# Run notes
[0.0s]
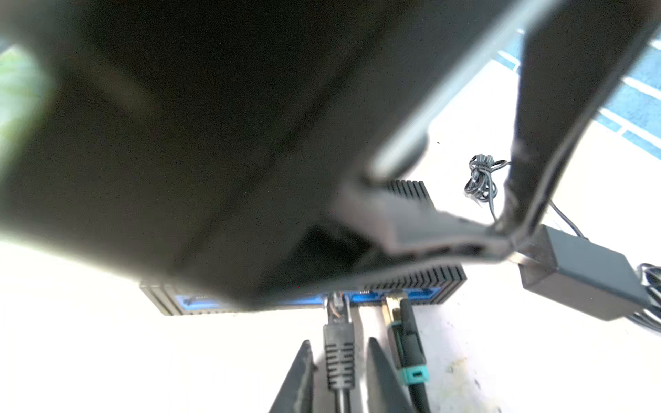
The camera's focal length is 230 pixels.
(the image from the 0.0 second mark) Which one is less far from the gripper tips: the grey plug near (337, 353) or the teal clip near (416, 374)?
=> The grey plug.
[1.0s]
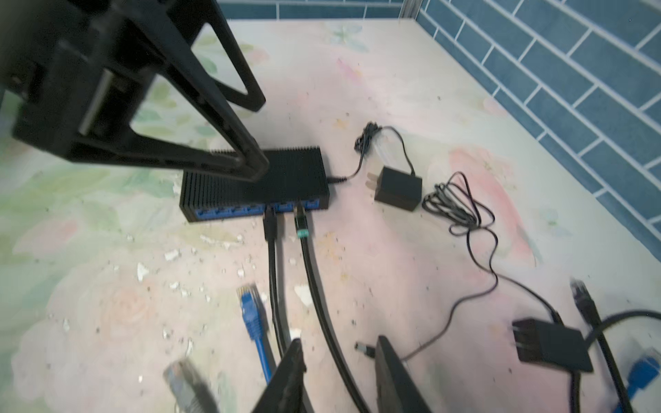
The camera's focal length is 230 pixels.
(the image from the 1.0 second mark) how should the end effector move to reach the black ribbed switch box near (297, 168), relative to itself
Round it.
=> 2 inches left, 1 inch up, 7 inches forward.
